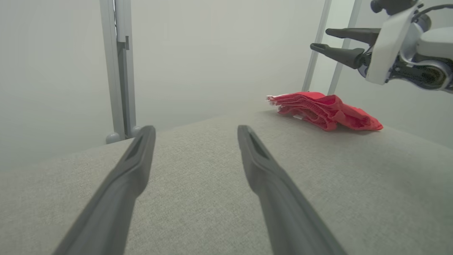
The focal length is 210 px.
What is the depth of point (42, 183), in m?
0.224
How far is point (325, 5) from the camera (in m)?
1.019
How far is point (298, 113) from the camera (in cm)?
43.5
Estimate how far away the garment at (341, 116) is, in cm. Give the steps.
Real size ~ 19.1 cm
Opposite edges: (281, 94), (378, 130)
Size in pixels = sqrt((378 - 281)**2 + (130 - 94)**2) = 103 px
Depth = focal length * real size / size in pixels = 210 * 19.1 / 103 = 38.9 cm
